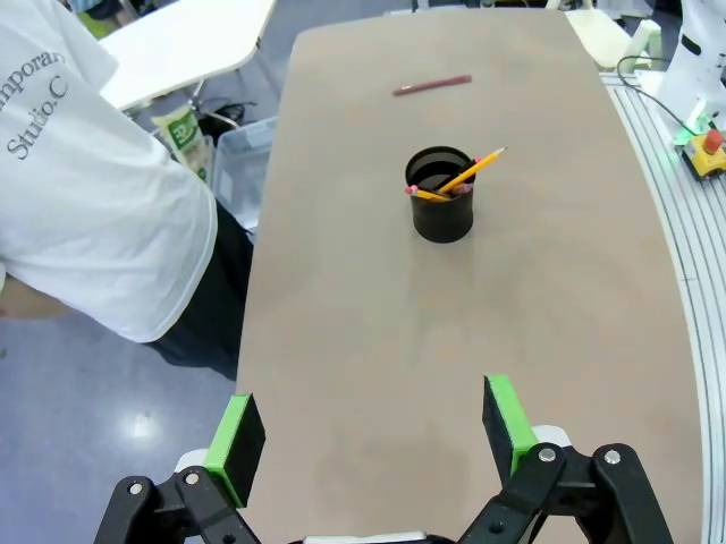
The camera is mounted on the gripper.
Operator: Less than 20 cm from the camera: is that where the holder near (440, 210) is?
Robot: No
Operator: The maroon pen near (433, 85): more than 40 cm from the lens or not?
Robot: Yes
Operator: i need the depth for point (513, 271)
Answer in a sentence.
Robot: The camera sees point (513, 271) at a depth of 50.0 cm.
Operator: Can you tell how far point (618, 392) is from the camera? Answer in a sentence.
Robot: From the lens, point (618, 392) is about 41.2 cm away.
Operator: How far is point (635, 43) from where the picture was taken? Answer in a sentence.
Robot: The camera sees point (635, 43) at a depth of 73.4 cm.
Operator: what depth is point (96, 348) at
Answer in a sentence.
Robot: The z-distance from the camera to point (96, 348) is 174.4 cm.
